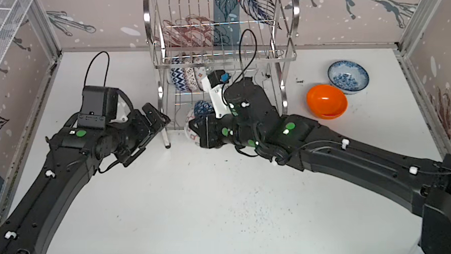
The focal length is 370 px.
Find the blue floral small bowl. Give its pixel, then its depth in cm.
(350, 76), 114.5 cm
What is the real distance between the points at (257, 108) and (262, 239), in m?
0.399
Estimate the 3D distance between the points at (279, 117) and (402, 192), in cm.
22.4
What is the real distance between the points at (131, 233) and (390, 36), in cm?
103.1
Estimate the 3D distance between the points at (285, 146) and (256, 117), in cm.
6.8
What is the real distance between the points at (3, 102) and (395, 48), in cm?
124.7
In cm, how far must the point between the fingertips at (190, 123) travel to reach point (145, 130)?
10.6
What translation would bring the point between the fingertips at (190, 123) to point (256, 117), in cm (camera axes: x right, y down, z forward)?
12.0, -3.1, -18.4
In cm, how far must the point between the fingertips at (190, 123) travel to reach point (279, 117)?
22.8
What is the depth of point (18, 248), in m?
0.424
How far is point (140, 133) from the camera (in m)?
0.743
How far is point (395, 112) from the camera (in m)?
1.080
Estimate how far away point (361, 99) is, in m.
1.114
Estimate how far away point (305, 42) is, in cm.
129.3
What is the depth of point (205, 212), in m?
0.888
